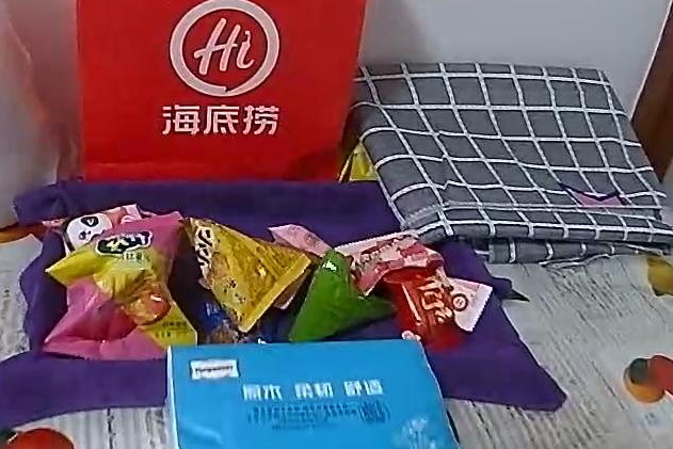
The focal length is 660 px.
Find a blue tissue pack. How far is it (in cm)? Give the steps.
Pixel: (274, 427)
Edge pixels: (170, 437), (449, 421)
Size in pixels = sqrt((449 - 170)**2 + (437 - 421)**2) = 279 px
Physical size ~ 15.2 cm
Distance = focal length * physical size / size in pixels = 660 * 15.2 / 279 = 36.0 cm
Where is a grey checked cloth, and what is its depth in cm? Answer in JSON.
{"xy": [523, 162], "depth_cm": 60.9}
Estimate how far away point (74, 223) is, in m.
0.456
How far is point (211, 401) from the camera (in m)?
0.344
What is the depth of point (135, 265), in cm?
40.4
